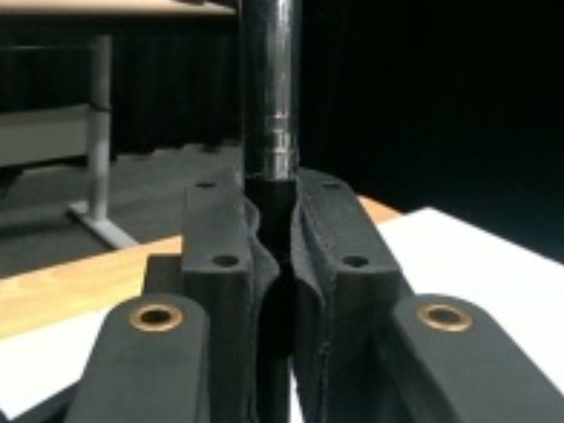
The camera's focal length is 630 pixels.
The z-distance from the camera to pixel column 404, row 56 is 1.34 m.
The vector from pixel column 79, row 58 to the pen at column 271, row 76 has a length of 1.87 m.
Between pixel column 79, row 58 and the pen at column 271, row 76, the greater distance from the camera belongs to pixel column 79, row 58.
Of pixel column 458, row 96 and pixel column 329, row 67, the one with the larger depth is pixel column 329, row 67.
